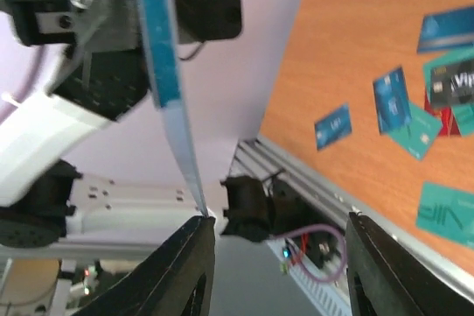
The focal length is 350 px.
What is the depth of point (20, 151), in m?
0.304
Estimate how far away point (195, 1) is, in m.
0.154
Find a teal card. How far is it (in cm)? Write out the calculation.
Location: (461, 216)
Endpoints: (451, 240), (463, 192)
Span in the image = sqrt((463 - 451)^2 + (240 - 192)^2) = 49 px
Actual span: about 5.2 cm
Depth = focal length * actual span / span in the image = 350 * 5.2 / 49 = 37.1 cm
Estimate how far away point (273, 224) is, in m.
0.522
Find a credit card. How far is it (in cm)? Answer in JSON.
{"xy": [389, 87], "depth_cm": 48.1}
